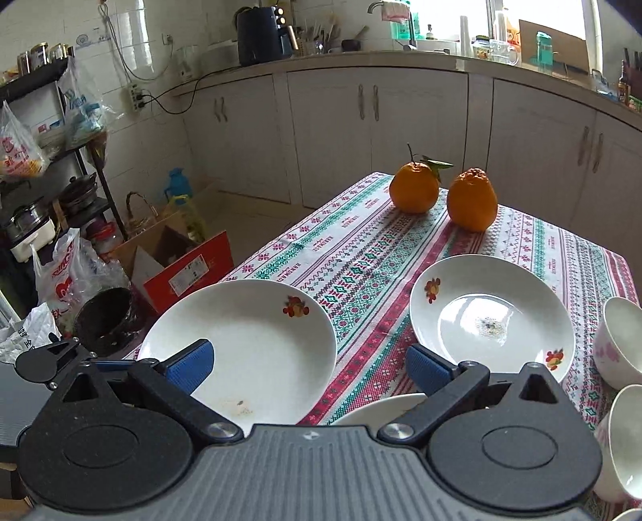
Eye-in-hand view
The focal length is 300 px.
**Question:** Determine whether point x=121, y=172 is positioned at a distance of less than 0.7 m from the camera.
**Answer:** no

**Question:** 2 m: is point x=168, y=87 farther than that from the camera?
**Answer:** no

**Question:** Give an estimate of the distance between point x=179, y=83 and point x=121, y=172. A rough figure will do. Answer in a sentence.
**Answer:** That's roughly 0.6 m.

